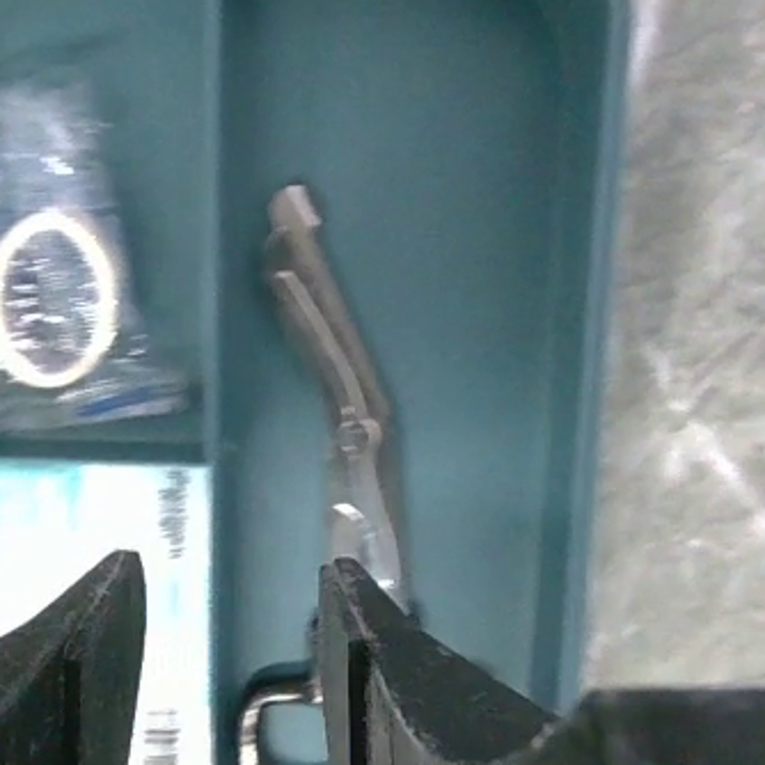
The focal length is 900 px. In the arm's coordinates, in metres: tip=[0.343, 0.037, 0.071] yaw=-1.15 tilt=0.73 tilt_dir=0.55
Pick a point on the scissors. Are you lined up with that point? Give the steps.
Scissors: pixel (365, 486)
Spot straight below the gripper: (282, 492)
Gap right in the picture: about 0.019 m
Gap up in the picture: about 0.003 m
Picture right, in the arm's axes = (cos(yaw), sin(yaw)) = (cos(-1.15), sin(-1.15)) = (0.408, -0.913)
Picture up, in the arm's axes = (-sin(yaw), cos(yaw)) = (0.913, 0.408)
Move = gap right * picture right + gap up * picture up = 0.019 * (0.408, -0.913) + 0.003 * (0.913, 0.408) = (0.010, -0.016) m
Goal = tip + move = (0.343, 0.037) + (0.010, -0.016) = (0.353, 0.021) m
Distance to move = sqrt(0.010^2 + (-0.016)^2) = 0.019 m
Lined up (within 0.02 m)? 0.019 < 0.02, so yes
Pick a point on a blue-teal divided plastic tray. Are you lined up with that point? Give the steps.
Blue-teal divided plastic tray: pixel (420, 69)
Spot straight below the gripper: (282, 492)
Gap right in the picture: about 0.029 m
Gap up in the picture: about 0.094 m
Picture right, in the arm's axes = (cos(yaw), sin(yaw)) = (cos(-1.15), sin(-1.15)) = (0.408, -0.913)
Picture up, in the arm's axes = (-sin(yaw), cos(yaw)) = (0.913, 0.408)
Move = gap right * picture right + gap up * picture up = 0.029 * (0.408, -0.913) + 0.094 * (0.913, 0.408) = (0.098, 0.012) m
Goal = tip + move = (0.343, 0.037) + (0.098, 0.012) = (0.441, 0.049) m
Distance to move = sqrt(0.098^2 + 0.012^2) = 0.099 m
Lined up (within 0.02 m)? 0.099 >= 0.02, so no
